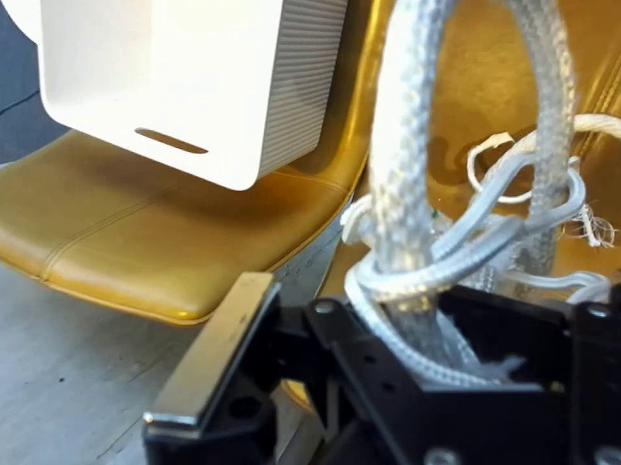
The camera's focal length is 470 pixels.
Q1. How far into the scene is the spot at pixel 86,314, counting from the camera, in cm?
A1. Roughly 61.3 centimeters from the viewpoint.

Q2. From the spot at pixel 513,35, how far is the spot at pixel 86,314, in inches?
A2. The distance is about 23.3 inches.

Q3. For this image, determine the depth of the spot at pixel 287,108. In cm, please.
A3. 45.9 centimeters, roughly.

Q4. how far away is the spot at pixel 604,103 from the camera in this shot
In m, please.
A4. Maybe 0.452 meters.

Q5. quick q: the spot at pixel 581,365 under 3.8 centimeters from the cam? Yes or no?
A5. no

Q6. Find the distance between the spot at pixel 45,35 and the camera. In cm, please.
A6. Close to 51.8 centimeters.

